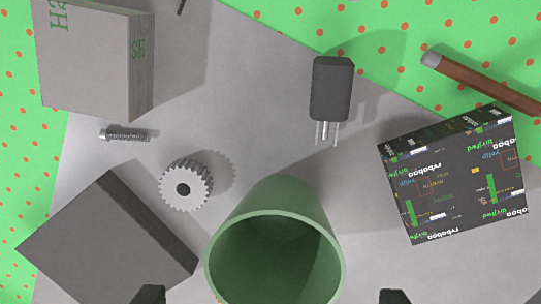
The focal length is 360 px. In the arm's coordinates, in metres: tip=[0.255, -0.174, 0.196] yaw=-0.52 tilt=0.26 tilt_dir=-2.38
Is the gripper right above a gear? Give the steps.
Gear: at (180, 190)
Spot straight below the gripper: (285, 191)
Error right in the picture ~ -0.082 m
Error up in the picture ~ -0.014 m
Picture right, in the arm's axes = (cos(yaw), sin(yaw)) = (cos(-0.52), sin(-0.52)) = (0.868, -0.497)
Picture up, in the arm's axes = (-sin(yaw), cos(yaw)) = (0.497, 0.868)
Move = error right * picture right + error up * picture up = -0.082 * (0.868, -0.497) + (-0.014) * (0.497, 0.868) = (-0.078, 0.029) m
Goal = tip + move = (0.255, -0.174) + (-0.078, 0.029) = (0.177, -0.145) m
Length of the move = sqrt((-0.078)**2 + 0.029**2) = 0.083 m
Lined up (within 0.02 m)? 0.083 >= 0.02, so no
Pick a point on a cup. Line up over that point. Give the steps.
Cup: at (276, 254)
Spot straight below the gripper: (285, 191)
Error right in the picture ~ -0.006 m
Error up in the picture ~ -0.064 m
Picture right, in the arm's axes = (cos(yaw), sin(yaw)) = (cos(-0.52), sin(-0.52)) = (0.868, -0.497)
Picture up, in the arm's axes = (-sin(yaw), cos(yaw)) = (0.497, 0.868)
Move = error right * picture right + error up * picture up = -0.006 * (0.868, -0.497) + (-0.064) * (0.497, 0.868) = (-0.037, -0.053) m
Goal = tip + move = (0.255, -0.174) + (-0.037, -0.053) = (0.218, -0.227) m
Length of the move = sqrt((-0.037)**2 + (-0.053)**2) = 0.065 m
Lined up before moving (within 0.02 m)? 0.065 >= 0.02, so no
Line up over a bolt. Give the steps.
Bolt: at (123, 135)
Spot straight below the gripper: (285, 191)
Error right in the picture ~ -0.123 m
Error up in the picture ~ 0.026 m
Picture right, in the arm's axes = (cos(yaw), sin(yaw)) = (cos(-0.52), sin(-0.52)) = (0.868, -0.497)
Picture up, in the arm's axes = (-sin(yaw), cos(yaw)) = (0.497, 0.868)
Move = error right * picture right + error up * picture up = -0.123 * (0.868, -0.497) + 0.026 * (0.497, 0.868) = (-0.094, 0.084) m
Goal = tip + move = (0.255, -0.174) + (-0.094, 0.084) = (0.161, -0.090) m
Length of the move = sqrt((-0.094)**2 + 0.084**2) = 0.126 m
Lined up before moving (within 0.02 m)? 0.126 >= 0.02, so no
